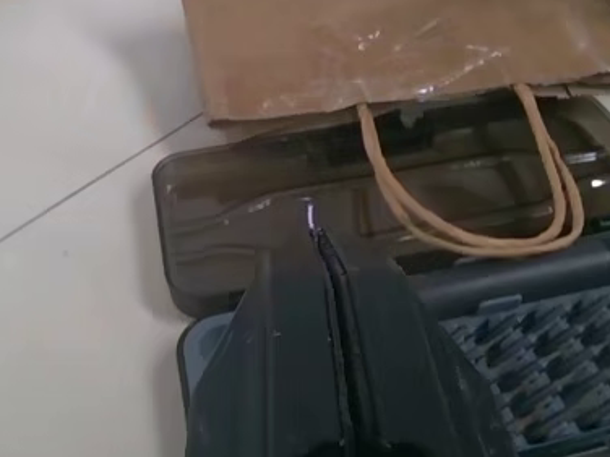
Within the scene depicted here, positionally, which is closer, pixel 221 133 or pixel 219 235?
pixel 219 235

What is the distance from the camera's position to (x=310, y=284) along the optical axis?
0.247 feet

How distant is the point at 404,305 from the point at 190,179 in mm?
206

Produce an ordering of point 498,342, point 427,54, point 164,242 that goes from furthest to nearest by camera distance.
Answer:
1. point 427,54
2. point 164,242
3. point 498,342

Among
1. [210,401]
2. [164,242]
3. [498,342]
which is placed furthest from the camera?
[164,242]

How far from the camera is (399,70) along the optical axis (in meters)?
0.284

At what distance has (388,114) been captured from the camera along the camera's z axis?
0.944ft

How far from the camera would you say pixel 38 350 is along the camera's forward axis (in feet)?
0.710

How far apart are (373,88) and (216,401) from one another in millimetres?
231

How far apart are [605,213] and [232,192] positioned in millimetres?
145

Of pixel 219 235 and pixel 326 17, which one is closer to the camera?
pixel 219 235

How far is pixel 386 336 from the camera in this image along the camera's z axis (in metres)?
0.068

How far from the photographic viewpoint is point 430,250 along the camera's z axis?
23.6 centimetres

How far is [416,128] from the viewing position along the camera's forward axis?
0.288 m

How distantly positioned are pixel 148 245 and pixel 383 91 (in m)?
0.120

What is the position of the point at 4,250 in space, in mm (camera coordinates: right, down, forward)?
(-122, 9, 248)

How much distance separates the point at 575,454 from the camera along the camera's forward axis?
18.8cm

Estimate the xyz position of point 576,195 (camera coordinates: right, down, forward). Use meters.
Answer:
(0.099, -0.012, 0.241)

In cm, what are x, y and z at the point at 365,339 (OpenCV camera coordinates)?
(0.6, 1.2, 6.7)

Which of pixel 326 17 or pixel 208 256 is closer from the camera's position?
pixel 208 256

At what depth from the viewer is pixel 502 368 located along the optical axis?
0.661 ft

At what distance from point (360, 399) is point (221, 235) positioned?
0.190 m

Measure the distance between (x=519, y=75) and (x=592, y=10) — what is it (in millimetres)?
58
